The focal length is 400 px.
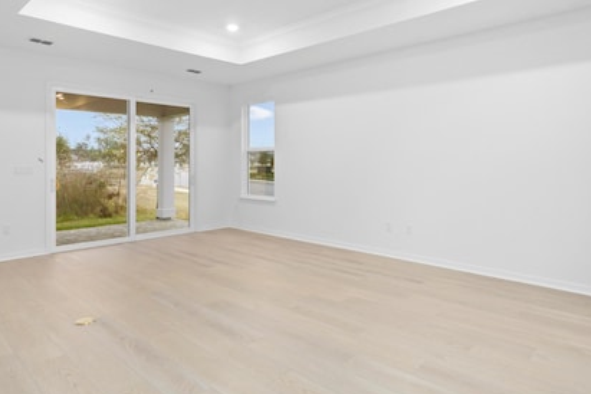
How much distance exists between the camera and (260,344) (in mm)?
2704

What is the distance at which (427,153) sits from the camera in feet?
15.2

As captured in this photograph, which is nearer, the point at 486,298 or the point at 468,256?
the point at 486,298

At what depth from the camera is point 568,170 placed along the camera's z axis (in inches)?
146

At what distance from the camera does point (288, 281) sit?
4090 mm

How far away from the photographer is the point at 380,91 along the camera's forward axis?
16.5 ft

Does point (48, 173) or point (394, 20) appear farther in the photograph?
point (48, 173)

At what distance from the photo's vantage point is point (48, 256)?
509cm

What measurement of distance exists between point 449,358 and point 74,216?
198 inches

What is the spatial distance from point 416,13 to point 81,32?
3.47m

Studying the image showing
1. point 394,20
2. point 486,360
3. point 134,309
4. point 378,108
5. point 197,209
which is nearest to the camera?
point 486,360

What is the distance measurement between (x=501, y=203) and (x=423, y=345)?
213 centimetres

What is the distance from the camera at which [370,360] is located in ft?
8.18

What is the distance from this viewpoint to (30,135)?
503 cm

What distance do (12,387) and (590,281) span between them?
4.38 m

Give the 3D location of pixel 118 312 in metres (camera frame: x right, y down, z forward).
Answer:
(-1.39, 0.90, 3.23)

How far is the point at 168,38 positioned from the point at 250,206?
10.1 feet

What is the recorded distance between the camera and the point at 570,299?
11.6ft

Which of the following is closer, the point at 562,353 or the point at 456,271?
the point at 562,353

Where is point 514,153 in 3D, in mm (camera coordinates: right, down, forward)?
(2200, -449, 4008)

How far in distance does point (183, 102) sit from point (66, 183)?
2154mm

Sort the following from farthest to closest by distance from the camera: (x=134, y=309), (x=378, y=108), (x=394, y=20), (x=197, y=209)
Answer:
(x=197, y=209), (x=378, y=108), (x=394, y=20), (x=134, y=309)

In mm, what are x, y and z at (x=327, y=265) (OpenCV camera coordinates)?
(366, 772, 4687)
